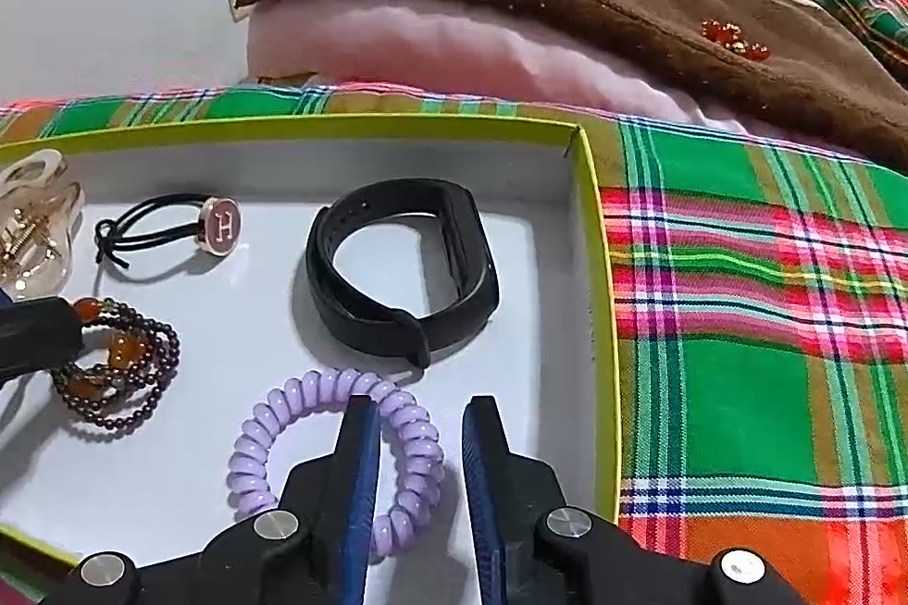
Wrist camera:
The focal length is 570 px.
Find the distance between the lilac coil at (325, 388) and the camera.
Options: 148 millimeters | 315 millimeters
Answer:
148 millimeters
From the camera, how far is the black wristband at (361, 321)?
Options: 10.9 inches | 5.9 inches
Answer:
5.9 inches
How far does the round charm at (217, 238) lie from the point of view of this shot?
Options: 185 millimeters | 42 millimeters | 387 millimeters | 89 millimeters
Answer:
185 millimeters
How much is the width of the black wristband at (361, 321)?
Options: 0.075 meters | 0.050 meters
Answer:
0.050 meters
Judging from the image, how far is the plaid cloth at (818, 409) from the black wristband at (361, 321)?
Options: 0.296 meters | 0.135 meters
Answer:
0.135 meters
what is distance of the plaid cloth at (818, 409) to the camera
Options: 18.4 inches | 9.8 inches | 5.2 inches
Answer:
5.2 inches
